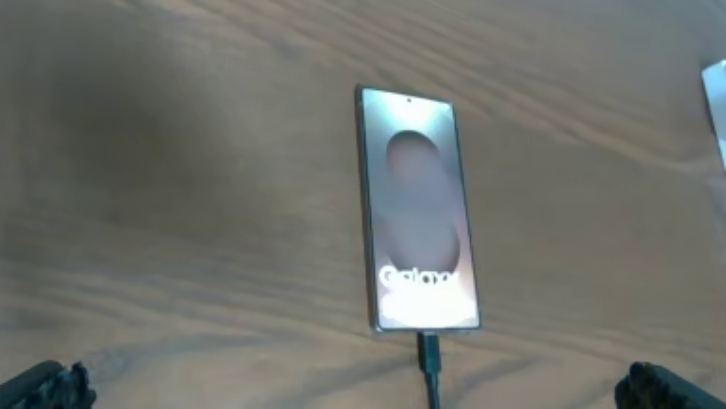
### Find the real distance, not the image one, between the spot at (415, 68) and the spot at (540, 51). Measure in inches.
5.7

### Estimate, in the real 3D scene, the distance from the charger near (429, 364) to the spot at (6, 377). Measure in inches.
8.8

### Is the spot at (379, 100) more distant from the camera than 7 in?
Yes

### Is the distance from the camera to the spot at (6, 377) greater than the distance to the charger near (429, 364)?
No

### the depth at the spot at (415, 68) in inches?
17.6

### how far away is the spot at (251, 204) from the camera in this shot
Measure in inches.
13.8

### Quick one: depth of the spot at (49, 110) in inches?
12.1

